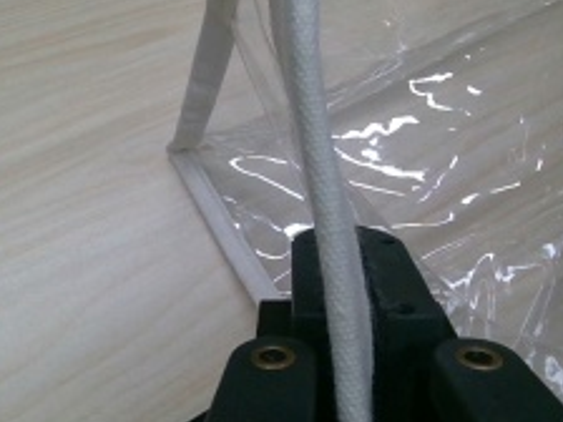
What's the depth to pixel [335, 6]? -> Approximately 297 millimeters
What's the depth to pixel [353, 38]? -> Approximately 288 millimeters
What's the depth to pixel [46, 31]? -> Approximately 281 millimeters
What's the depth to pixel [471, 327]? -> Approximately 228 millimeters
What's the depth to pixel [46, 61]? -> Approximately 274 millimeters
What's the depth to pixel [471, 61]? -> Approximately 287 millimeters
